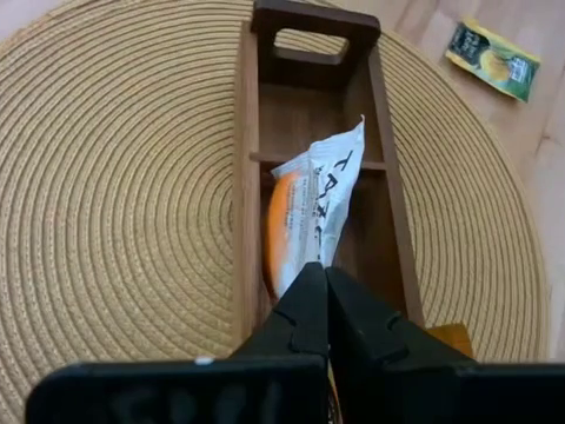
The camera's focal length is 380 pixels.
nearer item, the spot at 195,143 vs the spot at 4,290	spot at 4,290
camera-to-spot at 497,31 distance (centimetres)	32.7
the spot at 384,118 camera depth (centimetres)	20.4
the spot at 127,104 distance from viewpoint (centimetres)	22.6
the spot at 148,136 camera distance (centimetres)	22.1
